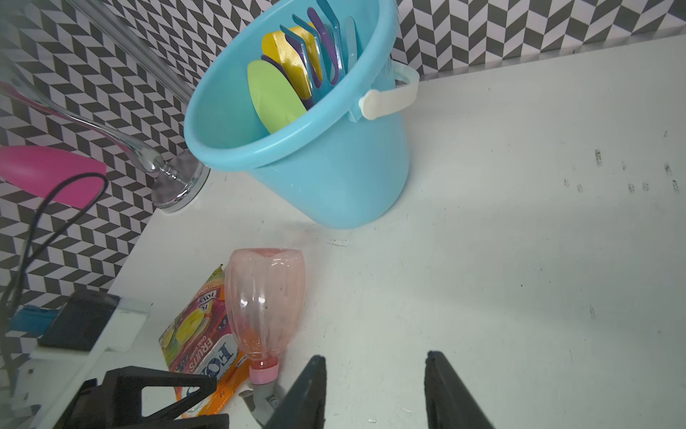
(1) what is distance of the spot at pixel column 476, row 110 to the camera
Use inches. Format: JSON
Solution: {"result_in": 13.2}
(2) Compute the depth of the spot at pixel column 299, row 161 in camera coordinates. Use inches. Format: JSON
Solution: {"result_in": 7.2}
(3) Is the spot at pixel column 477, row 359 further away from the camera than the spot at pixel column 373, row 221? Format: JSON
Solution: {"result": false}
(4) please estimate depth for the spot at pixel column 533, row 134
Use inches. Format: JSON
Solution: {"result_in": 11.4}
(5) What's the straight distance from the spot at pixel column 477, row 359 over to the spot at pixel column 476, row 110? Use inches. Format: JSON
Solution: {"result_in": 11.5}
